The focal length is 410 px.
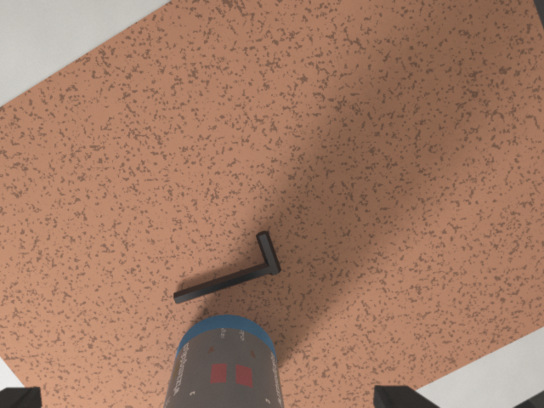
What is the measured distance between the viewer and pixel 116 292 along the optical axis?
22.7cm

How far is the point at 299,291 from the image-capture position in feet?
0.776

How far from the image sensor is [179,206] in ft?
0.719

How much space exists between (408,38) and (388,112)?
0.037m

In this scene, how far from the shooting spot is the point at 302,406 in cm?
25.5

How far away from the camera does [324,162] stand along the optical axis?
0.724ft

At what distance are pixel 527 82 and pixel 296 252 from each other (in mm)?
151

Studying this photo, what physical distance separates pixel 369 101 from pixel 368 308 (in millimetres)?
118

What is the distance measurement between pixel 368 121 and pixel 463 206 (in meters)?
0.073

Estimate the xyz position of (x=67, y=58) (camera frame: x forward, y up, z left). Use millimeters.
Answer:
(198, 73, 102)

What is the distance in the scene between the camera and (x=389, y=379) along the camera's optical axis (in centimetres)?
25.5

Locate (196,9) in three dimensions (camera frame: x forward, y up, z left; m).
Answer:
(0.198, 0.095, 0.037)

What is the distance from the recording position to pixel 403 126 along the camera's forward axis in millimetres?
220

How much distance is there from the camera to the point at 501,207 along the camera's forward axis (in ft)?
0.772
